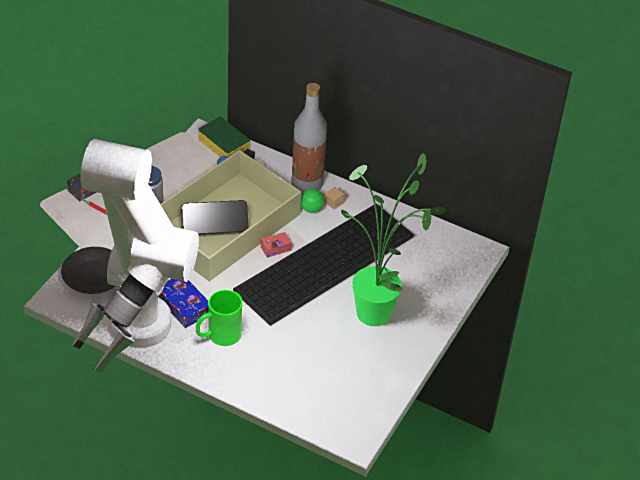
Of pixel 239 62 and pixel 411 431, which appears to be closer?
pixel 239 62

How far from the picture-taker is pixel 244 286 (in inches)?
132.24

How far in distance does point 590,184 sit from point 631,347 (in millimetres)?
697

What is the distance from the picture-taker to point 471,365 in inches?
161.95

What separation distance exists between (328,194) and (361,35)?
0.381m

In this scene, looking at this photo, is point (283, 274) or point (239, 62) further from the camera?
point (239, 62)

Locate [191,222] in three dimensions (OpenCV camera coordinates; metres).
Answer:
(-0.293, -0.040, 3.445)

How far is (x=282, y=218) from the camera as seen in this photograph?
349.1cm

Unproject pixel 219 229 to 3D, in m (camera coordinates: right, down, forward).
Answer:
(-0.230, -0.024, 3.455)

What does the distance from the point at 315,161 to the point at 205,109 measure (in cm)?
168.7

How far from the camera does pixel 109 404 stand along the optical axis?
4264 millimetres

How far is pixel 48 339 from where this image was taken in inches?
173.83

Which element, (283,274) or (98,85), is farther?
(98,85)

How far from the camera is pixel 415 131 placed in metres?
3.654

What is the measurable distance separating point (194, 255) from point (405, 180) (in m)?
0.996

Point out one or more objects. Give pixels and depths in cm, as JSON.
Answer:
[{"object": "phone", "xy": [215, 217], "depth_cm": 345.4}, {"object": "ball", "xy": [312, 200], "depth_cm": 351.3}]

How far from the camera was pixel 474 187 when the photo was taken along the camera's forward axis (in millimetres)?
3677

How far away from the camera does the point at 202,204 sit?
3.450 metres
